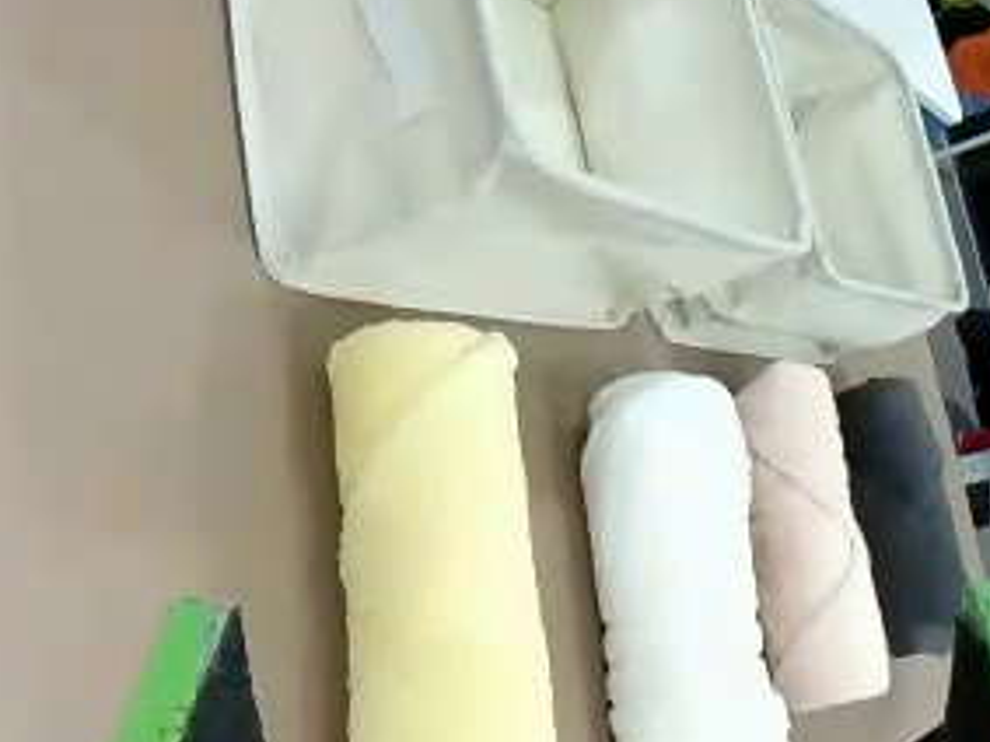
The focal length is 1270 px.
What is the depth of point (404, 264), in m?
0.531
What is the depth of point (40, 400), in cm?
40.0
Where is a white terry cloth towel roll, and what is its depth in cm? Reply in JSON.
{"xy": [701, 715], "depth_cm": 57.1}
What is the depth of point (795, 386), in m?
0.780
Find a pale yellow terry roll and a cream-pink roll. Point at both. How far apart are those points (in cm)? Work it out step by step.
Pale yellow terry roll: at (453, 715), depth: about 43.4 cm
Cream-pink roll: at (816, 610), depth: about 72.6 cm
Offset in the image plane: about 19.0 cm
Depth offset = 72.6 - 43.4 = 29.2 cm
Straight-line distance = sqrt(offset in the image plane^2 + depth offset^2) = sqrt(19.0^2 + 29.2^2) = 34.8 cm
